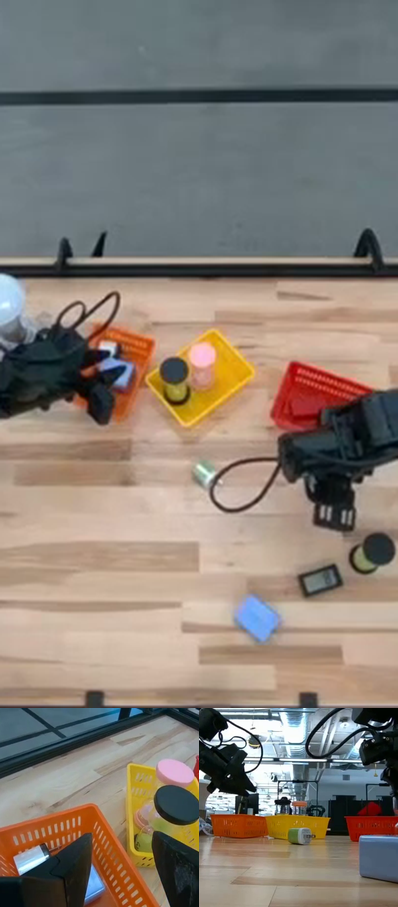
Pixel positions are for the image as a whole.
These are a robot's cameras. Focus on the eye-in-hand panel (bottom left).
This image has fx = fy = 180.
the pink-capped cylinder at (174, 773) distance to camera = 7.8 inches
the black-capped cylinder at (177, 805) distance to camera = 6.5 inches
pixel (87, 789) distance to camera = 12.0 inches
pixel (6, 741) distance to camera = 71.7 inches
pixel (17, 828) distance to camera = 7.0 inches
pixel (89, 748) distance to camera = 15.3 inches
